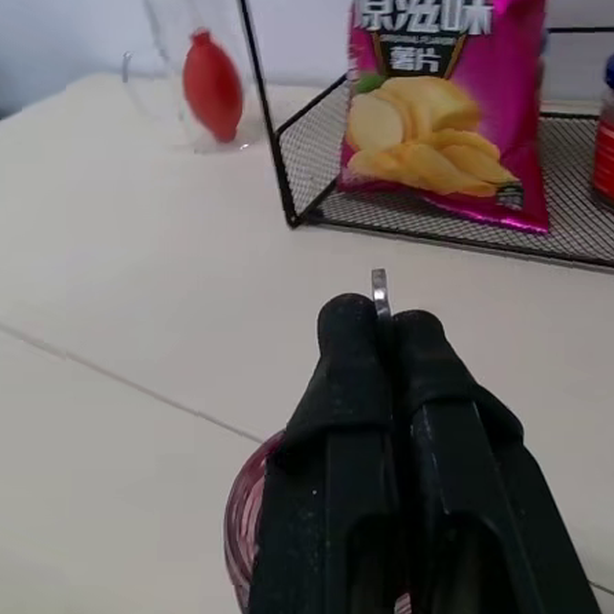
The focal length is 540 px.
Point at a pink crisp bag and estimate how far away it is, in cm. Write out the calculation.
Position in the image: (445, 43)
Opposite edges: (351, 87), (537, 99)
Apparent span = √((537 − 351)² + (99 − 87)²) = 186 px
True span ≈ 10.4 cm
Distance from the camera = focal length × true span ÷ apparent span = 540 × 10.4 ÷ 186 = 30.2 cm
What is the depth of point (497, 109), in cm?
28.6
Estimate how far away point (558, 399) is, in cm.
23.5
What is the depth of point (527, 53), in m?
0.276
